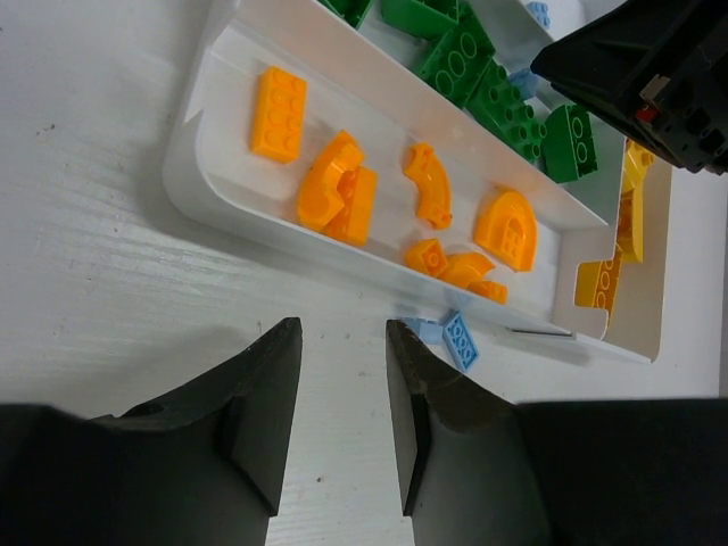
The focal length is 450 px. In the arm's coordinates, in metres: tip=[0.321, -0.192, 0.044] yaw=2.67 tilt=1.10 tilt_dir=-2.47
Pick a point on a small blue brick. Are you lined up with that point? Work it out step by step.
Small blue brick: pixel (458, 340)
Spot straight below the gripper: (288, 324)
Gap right in the picture ≈ 0.103 m
Gap up in the picture ≈ -0.013 m
Picture right, in the arm's axes = (cos(yaw), sin(yaw)) = (cos(2.67), sin(2.67)) = (-0.891, 0.454)
Picture up, in the arm's axes = (-sin(yaw), cos(yaw)) = (-0.454, -0.891)
Move = gap right × picture right + gap up × picture up = 0.103 × (-0.891, 0.454) + (-0.013) × (-0.454, -0.891) = (-0.086, 0.058) m
Goal = tip + move = (0.321, -0.192) + (-0.086, 0.058) = (0.235, -0.134) m
Length of the move = √((-0.086)² + 0.058²) = 0.104 m
Lined up (within 0.02 m)? 0.104 ≥ 0.02, so no
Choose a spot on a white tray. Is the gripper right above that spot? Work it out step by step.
White tray: pixel (353, 91)
Spot straight below the gripper: (288, 324)
Gap right in the picture ≈ 0.026 m
Gap up in the picture ≈ 0.102 m
Picture right, in the arm's axes = (cos(yaw), sin(yaw)) = (cos(2.67), sin(2.67)) = (-0.891, 0.454)
Picture up, in the arm's axes = (-sin(yaw), cos(yaw)) = (-0.454, -0.891)
Move = gap right × picture right + gap up × picture up = 0.026 × (-0.891, 0.454) + 0.102 × (-0.454, -0.891) = (-0.069, -0.079) m
Goal = tip + move = (0.321, -0.192) + (-0.069, -0.079) = (0.252, -0.271) m
Length of the move = √((-0.069)² + (-0.079)²) = 0.105 m
Lined up (within 0.02 m)? 0.105 ≥ 0.02, so no
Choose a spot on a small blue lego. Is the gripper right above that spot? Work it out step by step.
Small blue lego: pixel (524, 79)
Spot straight below the gripper: (288, 324)
Gap right in the picture ≈ 0.143 m
Gap up in the picture ≈ 0.139 m
Picture right, in the arm's axes = (cos(yaw), sin(yaw)) = (cos(2.67), sin(2.67)) = (-0.891, 0.454)
Picture up, in the arm's axes = (-sin(yaw), cos(yaw)) = (-0.454, -0.891)
Move = gap right × picture right + gap up × picture up = 0.143 × (-0.891, 0.454) + 0.139 × (-0.454, -0.891) = (-0.191, -0.059) m
Goal = tip + move = (0.321, -0.192) + (-0.191, -0.059) = (0.130, -0.251) m
Length of the move = √((-0.191)² + (-0.059)²) = 0.200 m
Lined up (within 0.02 m)? 0.200 ≥ 0.02, so no
